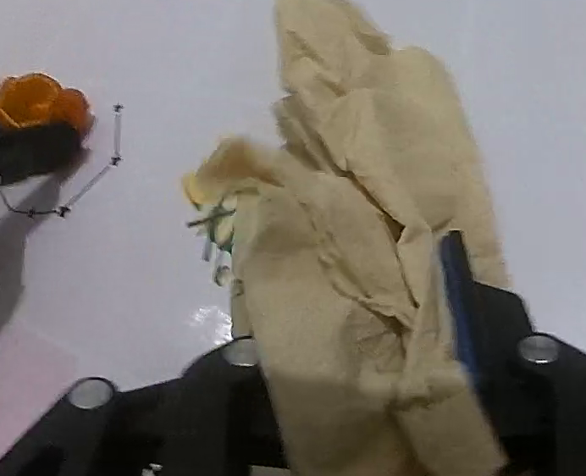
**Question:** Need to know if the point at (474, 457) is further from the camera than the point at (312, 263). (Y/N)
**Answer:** N

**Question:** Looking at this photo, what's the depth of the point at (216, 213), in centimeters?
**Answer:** 16.2 centimetres

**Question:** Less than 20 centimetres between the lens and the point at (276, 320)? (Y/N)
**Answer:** Y

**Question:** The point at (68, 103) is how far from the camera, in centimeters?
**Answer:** 17.6 centimetres

